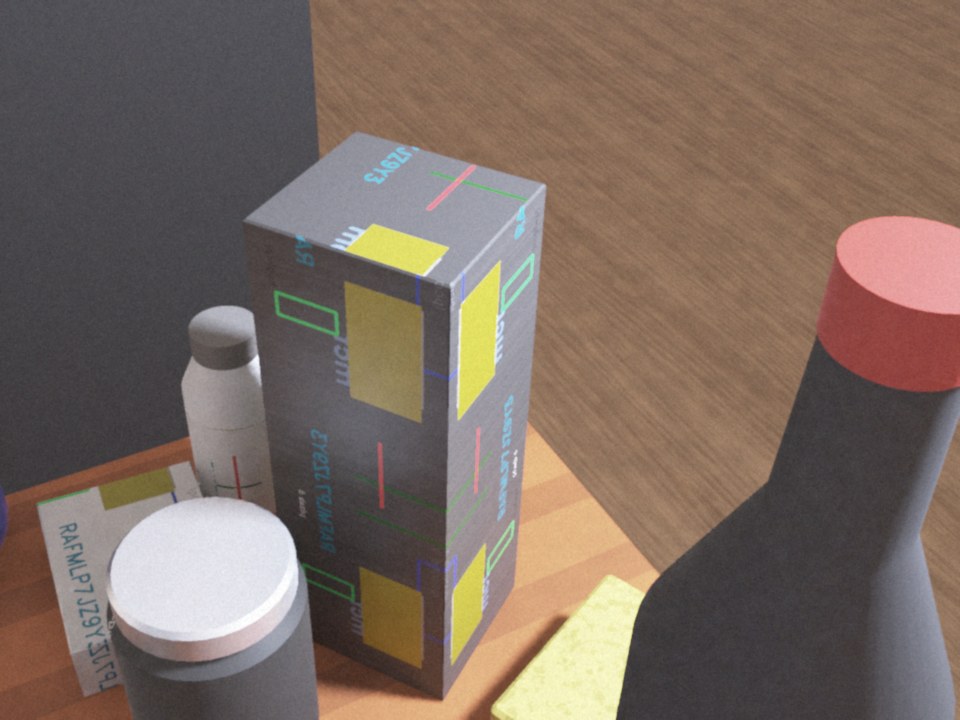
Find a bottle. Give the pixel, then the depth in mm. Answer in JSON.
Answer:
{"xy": [227, 408], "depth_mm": 503}

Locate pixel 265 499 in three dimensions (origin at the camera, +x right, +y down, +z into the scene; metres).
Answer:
(-0.103, 0.067, 0.545)

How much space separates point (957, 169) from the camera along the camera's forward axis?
247.8cm

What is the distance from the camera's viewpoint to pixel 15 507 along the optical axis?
552 mm

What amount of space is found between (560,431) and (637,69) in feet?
4.436

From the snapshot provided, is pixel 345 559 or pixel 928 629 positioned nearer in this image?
pixel 928 629

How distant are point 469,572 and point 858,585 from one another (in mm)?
239

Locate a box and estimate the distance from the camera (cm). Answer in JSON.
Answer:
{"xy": [398, 394], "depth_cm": 37.8}

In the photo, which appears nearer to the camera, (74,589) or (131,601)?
(131,601)

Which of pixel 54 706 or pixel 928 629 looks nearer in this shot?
pixel 928 629

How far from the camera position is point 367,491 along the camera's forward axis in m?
0.416

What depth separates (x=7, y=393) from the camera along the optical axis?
80.6 cm

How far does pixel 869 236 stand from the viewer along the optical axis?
20.5 centimetres

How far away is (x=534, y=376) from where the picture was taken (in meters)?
1.888

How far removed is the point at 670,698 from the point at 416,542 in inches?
6.98

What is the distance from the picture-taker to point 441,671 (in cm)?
46.2

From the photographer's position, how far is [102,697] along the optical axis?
47.1cm

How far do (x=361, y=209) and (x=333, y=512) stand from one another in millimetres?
125

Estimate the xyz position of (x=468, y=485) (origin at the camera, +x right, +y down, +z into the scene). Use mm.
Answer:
(-4, 46, 415)
